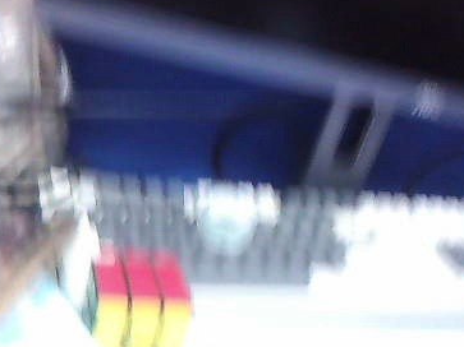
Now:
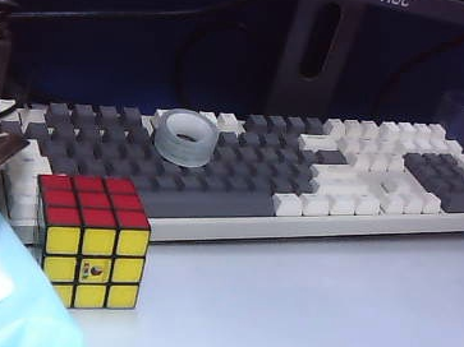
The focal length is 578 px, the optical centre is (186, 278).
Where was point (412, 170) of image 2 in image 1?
[442, 257]
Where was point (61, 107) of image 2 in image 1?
[111, 190]
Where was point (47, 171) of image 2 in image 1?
[97, 251]
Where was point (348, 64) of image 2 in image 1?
[376, 155]
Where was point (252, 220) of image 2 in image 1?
[287, 299]
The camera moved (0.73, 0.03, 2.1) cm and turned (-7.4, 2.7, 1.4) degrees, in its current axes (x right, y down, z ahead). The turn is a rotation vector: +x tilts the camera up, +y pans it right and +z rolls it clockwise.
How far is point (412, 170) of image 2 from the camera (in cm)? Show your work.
Match in image 1: (442, 257)
Lens distortion: small
With the camera's turn undone = (442, 257) rotated by (7.4, -2.7, -1.4) degrees = (412, 177)
Parallax in y = 177 - 170 = 7 px, too small to triangulate
Depth: about 51.0 cm
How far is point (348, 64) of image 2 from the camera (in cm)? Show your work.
Match in image 1: (376, 155)
Lens distortion: small
With the camera's turn undone = (376, 155) rotated by (7.4, -2.7, -1.4) degrees = (349, 72)
Parallax in y = 72 - 64 = 8 px, too small to triangulate
Depth: about 58.9 cm
